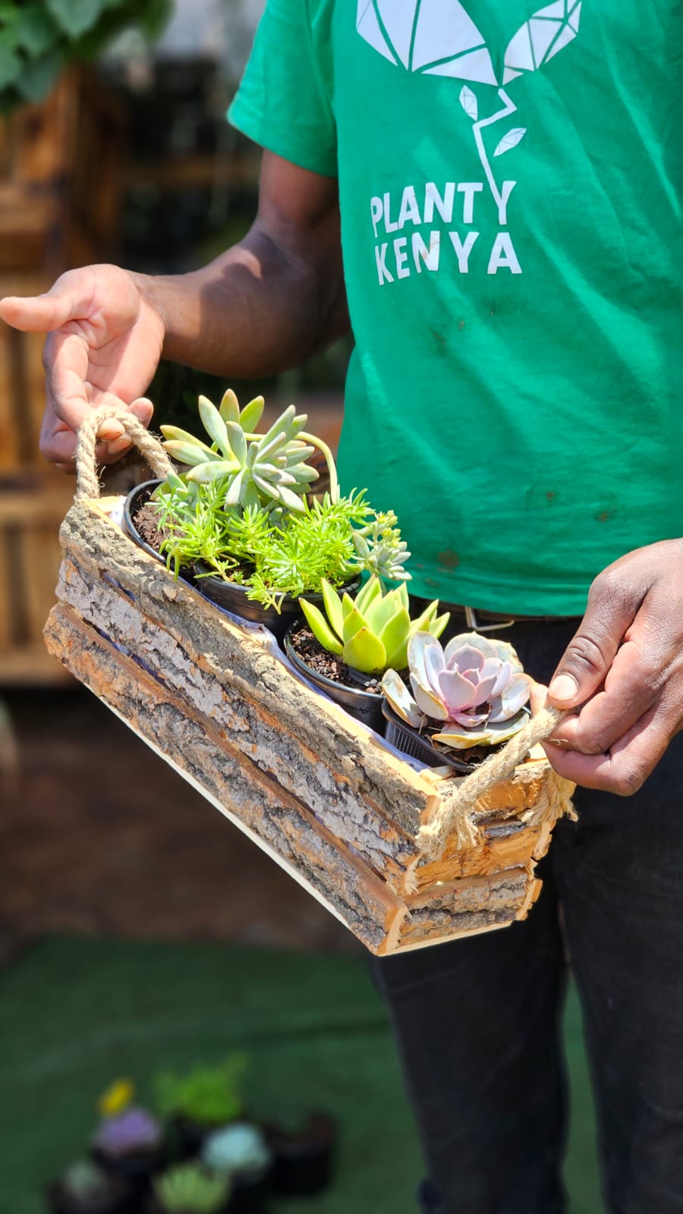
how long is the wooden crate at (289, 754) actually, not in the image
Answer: I'd guess 33.7 cm.
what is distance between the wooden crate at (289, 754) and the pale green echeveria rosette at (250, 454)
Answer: 18.7 cm
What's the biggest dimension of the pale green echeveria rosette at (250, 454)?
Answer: 11.1 cm, roughly.
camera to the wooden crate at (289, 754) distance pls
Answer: About 104.2 cm.
